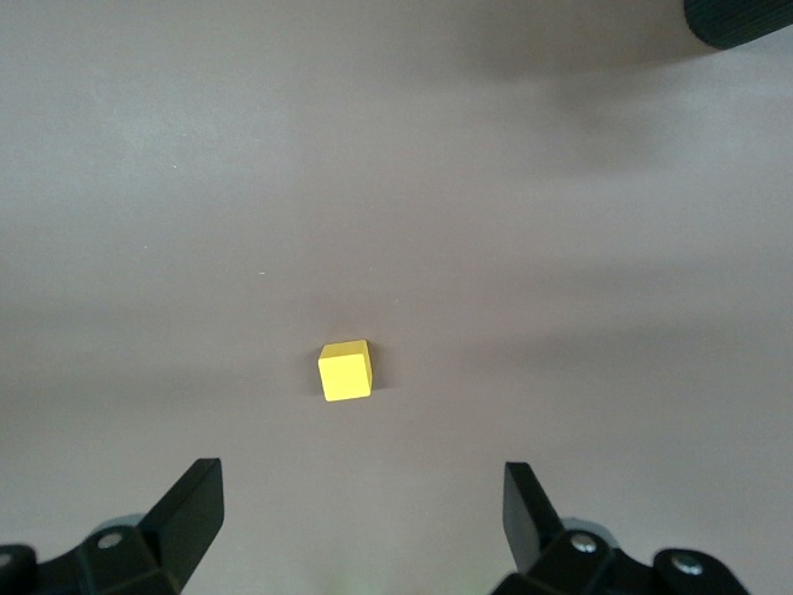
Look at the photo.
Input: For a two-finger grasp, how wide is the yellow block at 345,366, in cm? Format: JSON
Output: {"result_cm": 5.4}
